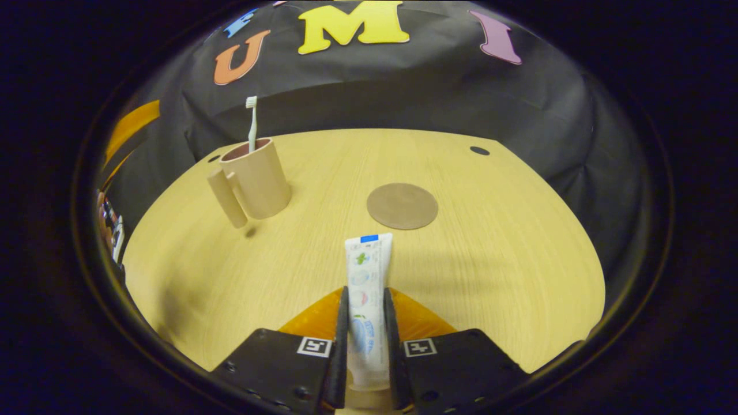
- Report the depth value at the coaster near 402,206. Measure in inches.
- roughly 9.2in
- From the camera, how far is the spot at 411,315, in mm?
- roughly 94mm
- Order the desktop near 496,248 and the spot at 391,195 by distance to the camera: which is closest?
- the desktop near 496,248
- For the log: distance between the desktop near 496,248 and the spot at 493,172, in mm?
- roughly 223mm
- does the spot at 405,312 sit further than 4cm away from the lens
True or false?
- true
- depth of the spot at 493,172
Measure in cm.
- roughly 30.8cm
